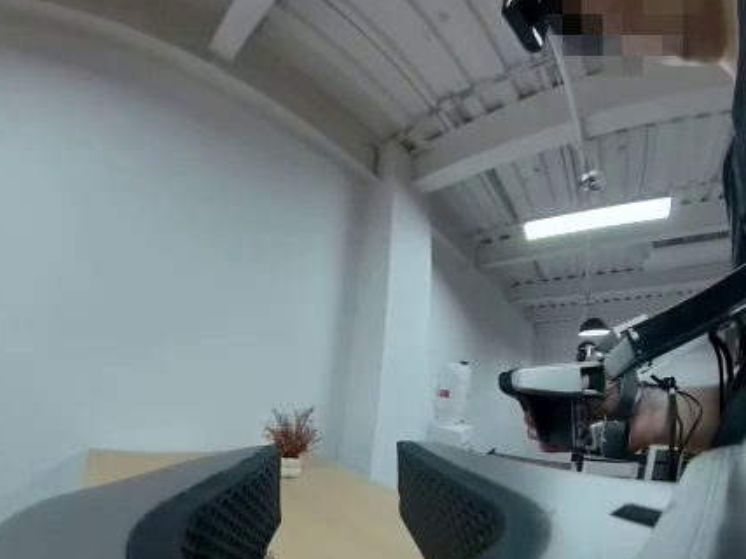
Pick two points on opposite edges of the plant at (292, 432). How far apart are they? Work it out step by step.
True size ≈ 20.0 cm
Opposite edges: (266, 435), (317, 431)
Apparent size = √((317 - 266)² + (435 - 431)²) = 51 px
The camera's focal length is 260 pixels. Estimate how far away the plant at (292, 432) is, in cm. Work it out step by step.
Distance = focal length × true size / apparent size = 260 × 20.0 / 51 = 102.0 cm
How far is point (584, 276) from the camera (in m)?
3.73
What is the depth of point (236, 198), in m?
1.27
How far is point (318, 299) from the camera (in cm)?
160.8
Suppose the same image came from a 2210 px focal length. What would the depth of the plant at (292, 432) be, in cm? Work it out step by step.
Distance = focal length × true size / apparent size = 2210 × 20.0 / 51 = 866.7 cm
